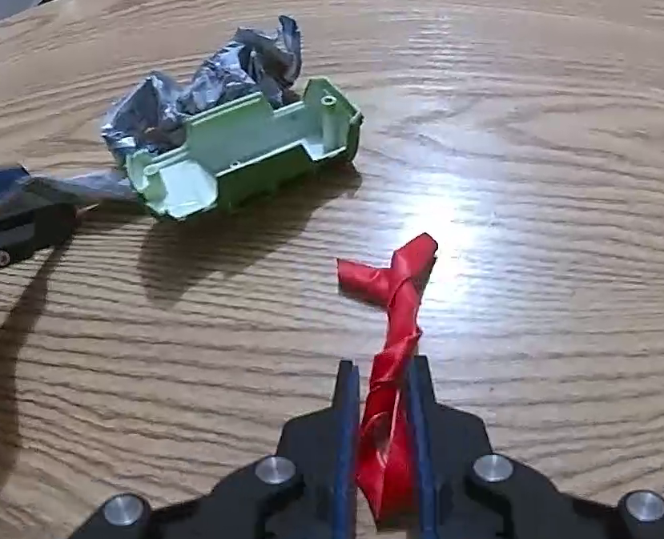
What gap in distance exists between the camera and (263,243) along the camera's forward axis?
16.4 centimetres

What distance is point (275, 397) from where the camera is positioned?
0.14 metres

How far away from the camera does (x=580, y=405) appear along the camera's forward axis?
0.12m

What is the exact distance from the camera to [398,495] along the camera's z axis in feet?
0.36

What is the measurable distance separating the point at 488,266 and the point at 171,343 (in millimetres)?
102

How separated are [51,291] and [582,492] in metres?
0.19

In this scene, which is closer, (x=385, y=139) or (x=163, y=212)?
(x=163, y=212)

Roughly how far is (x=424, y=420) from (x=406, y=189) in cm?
9.4

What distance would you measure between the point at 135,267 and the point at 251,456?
8.1cm

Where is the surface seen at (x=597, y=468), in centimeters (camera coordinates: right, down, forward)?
(6.9, 5.4, 10.9)

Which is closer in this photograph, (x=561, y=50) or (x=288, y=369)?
(x=288, y=369)

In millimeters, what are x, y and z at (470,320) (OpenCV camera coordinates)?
(40, 15, 138)

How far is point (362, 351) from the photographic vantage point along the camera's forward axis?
0.14m

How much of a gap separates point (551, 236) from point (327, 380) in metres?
0.09

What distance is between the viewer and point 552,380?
0.12 metres

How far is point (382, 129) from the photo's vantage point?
185 mm

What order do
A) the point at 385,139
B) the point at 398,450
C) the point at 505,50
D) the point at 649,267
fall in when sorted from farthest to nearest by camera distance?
the point at 505,50, the point at 385,139, the point at 649,267, the point at 398,450

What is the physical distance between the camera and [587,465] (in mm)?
110

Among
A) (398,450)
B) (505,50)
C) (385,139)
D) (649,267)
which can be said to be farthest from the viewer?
(505,50)

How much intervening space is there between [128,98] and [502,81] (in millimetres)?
159

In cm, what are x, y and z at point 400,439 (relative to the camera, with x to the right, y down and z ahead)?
(1.6, 4.2, 11.6)

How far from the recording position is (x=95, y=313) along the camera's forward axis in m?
0.16

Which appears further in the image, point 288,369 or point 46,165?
point 46,165
